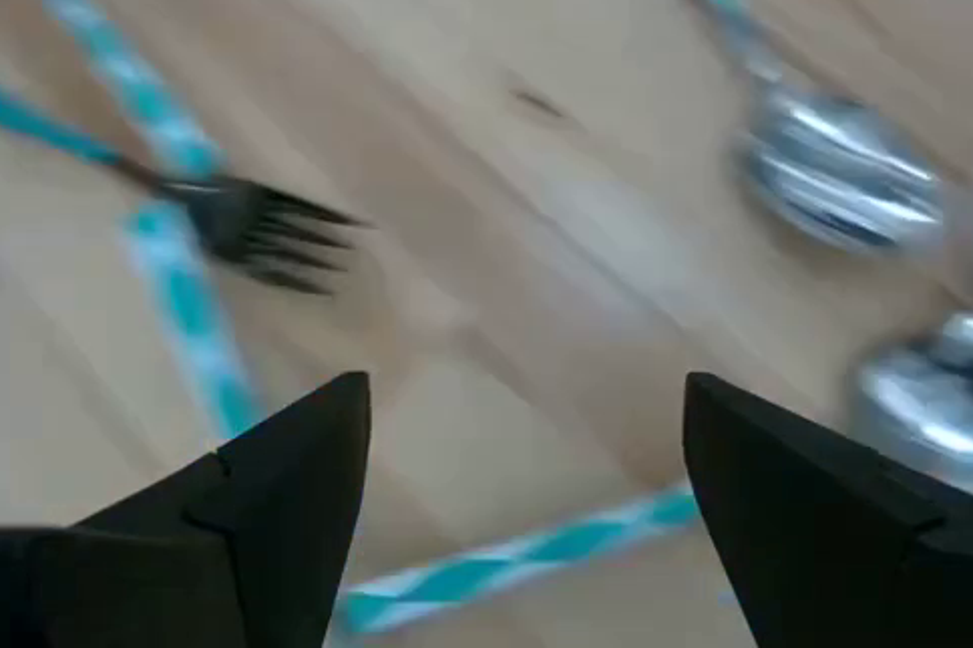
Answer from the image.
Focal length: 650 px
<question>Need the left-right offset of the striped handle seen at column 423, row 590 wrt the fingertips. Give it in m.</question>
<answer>left: 0.022 metres</answer>
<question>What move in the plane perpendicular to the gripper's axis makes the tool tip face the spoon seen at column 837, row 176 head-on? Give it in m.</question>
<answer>right: 0.077 metres / up: 0.026 metres</answer>
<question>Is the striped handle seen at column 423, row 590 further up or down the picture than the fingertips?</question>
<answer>down</answer>
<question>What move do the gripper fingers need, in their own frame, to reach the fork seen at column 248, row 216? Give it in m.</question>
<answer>left: 0.075 metres / up: 0.009 metres / forward: 0.085 metres</answer>
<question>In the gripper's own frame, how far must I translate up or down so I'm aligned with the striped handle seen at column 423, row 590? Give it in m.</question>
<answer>down: 0.066 metres</answer>
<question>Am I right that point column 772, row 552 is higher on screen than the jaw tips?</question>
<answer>no</answer>
